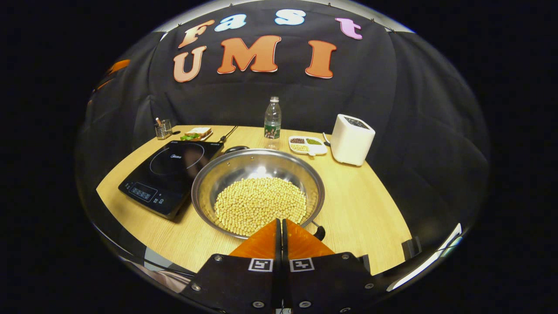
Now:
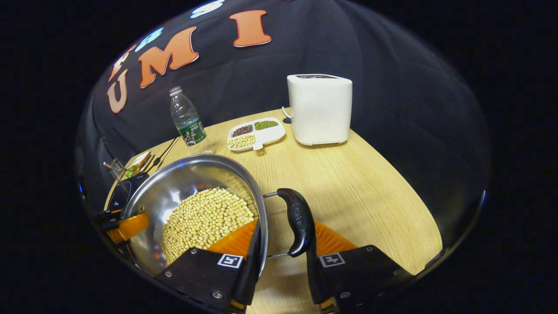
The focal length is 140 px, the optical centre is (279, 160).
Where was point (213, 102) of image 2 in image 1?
hidden
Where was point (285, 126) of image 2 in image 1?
[327, 147]
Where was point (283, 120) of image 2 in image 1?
[324, 142]
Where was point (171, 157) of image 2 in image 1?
[234, 139]
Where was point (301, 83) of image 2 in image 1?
[349, 127]
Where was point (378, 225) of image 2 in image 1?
[368, 204]
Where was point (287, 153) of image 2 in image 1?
[326, 163]
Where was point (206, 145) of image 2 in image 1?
[276, 142]
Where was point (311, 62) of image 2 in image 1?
[353, 104]
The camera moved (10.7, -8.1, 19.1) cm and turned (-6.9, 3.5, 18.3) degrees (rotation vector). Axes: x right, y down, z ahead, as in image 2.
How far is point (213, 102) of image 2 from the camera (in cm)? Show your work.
Same point in image 1: hidden, so can't triangulate
Estimated depth ≈ 52.6 cm
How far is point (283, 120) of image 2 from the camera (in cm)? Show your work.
Same point in image 1: (324, 142)
Lens distortion: too large to triangulate
Estimated depth ≈ 42.9 cm
